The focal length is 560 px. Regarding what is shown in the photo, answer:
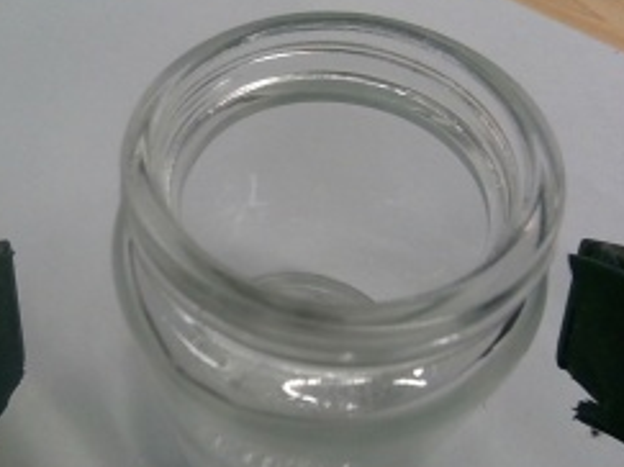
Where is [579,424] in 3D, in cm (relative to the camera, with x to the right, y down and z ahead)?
(7.1, 5.2, 16.1)

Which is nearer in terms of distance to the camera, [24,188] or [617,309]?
[617,309]

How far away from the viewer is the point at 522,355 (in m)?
0.172

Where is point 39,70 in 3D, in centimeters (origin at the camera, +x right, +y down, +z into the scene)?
(-12.0, -7.2, 23.1)

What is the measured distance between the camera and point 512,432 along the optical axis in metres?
0.158

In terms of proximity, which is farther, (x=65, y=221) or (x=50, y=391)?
(x=65, y=221)

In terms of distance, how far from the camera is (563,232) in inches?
7.82

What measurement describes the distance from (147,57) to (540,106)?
0.166 meters

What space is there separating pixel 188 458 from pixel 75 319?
0.185 feet

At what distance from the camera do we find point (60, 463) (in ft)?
0.464

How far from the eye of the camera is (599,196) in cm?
21.0

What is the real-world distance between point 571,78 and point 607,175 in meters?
0.054

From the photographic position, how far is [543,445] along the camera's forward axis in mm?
157

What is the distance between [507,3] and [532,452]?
20.8 cm

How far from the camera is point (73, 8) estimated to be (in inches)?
10.15

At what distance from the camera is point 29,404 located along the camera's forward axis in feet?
0.490

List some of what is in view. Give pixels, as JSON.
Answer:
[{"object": "empty clear glass jar", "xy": [337, 268]}]

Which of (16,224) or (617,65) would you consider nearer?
(16,224)
